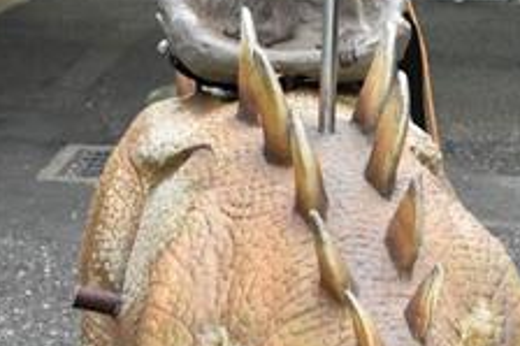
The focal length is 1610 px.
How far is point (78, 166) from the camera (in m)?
7.484
